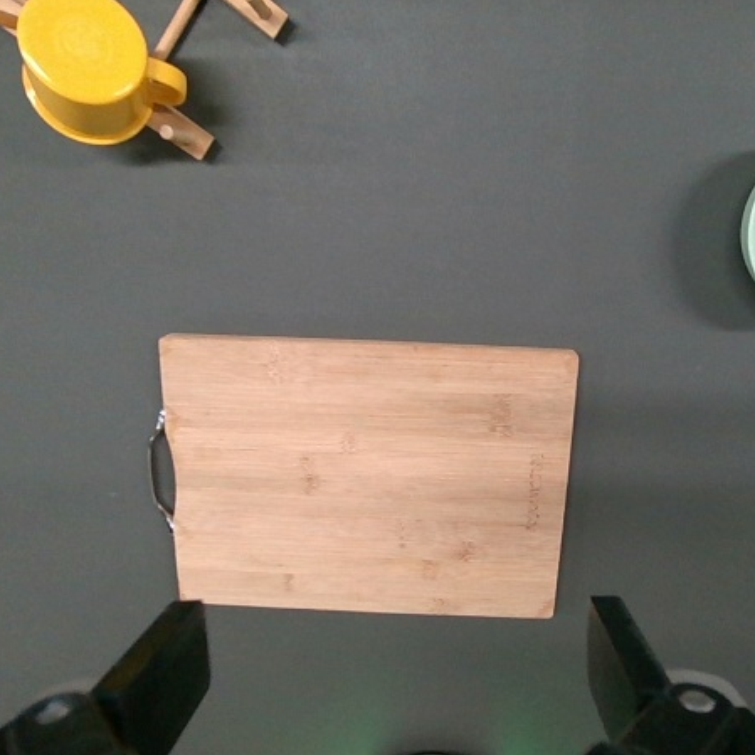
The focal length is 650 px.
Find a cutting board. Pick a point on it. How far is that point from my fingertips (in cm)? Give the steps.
Where the fingertips would meet: at (399, 640), depth ≈ 16.4 cm
Cutting board: at (355, 475), depth ≈ 53.8 cm
Ahead = object depth − fingertip depth = 53.8 − 16.4 = 37.4 cm
Right of the fingertips ≈ -6.0 cm
Down from the fingertips ≈ 0.4 cm
Distance = √(ahead² + right² + down²) = √(37.4² + (-6.0)² + 0.4²) = 37.9 cm
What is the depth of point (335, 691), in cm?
60.7
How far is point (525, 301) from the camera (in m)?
0.513
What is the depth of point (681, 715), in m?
0.101
